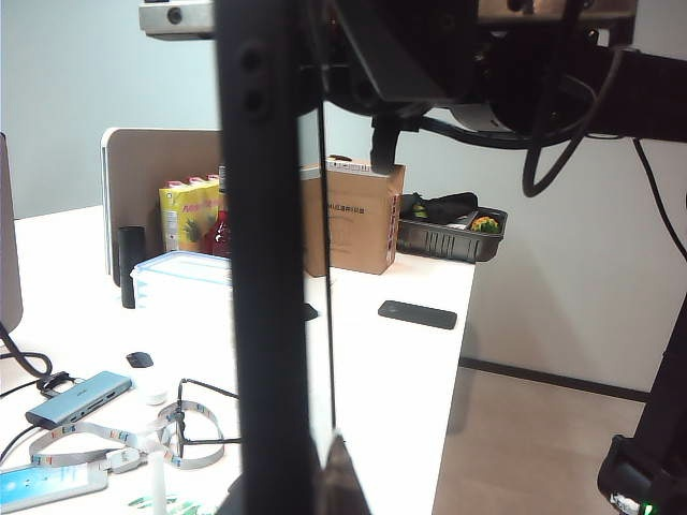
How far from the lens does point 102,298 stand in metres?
1.006

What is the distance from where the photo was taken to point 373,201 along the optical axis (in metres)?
1.284

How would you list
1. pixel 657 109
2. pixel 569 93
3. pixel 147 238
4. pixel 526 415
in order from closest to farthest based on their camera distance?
pixel 569 93
pixel 657 109
pixel 147 238
pixel 526 415

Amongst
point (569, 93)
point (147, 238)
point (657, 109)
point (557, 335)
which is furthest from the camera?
point (557, 335)

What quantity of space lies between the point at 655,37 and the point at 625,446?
1851 millimetres

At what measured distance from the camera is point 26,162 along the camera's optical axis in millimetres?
2624

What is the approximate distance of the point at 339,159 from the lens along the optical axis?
136.2cm

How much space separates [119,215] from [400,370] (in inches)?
24.32

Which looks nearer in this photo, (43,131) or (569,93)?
(569,93)

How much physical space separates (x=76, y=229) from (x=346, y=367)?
3.682 feet

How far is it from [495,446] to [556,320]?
0.713 m

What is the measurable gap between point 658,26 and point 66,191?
280.9 centimetres

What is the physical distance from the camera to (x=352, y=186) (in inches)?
50.56

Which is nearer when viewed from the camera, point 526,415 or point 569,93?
point 569,93

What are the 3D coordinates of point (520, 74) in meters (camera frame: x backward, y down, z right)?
(-0.246, -0.093, 0.084)

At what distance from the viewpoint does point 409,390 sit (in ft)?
2.509

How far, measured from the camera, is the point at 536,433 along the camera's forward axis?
192.2 centimetres

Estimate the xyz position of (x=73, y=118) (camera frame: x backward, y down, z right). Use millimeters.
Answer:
(-2485, -713, -1416)

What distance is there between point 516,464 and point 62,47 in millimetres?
2741

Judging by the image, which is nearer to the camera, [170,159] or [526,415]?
[170,159]

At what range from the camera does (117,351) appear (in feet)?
2.625

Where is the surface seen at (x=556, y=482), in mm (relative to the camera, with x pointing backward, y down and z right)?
(-1667, 761, 693)

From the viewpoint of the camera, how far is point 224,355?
816mm
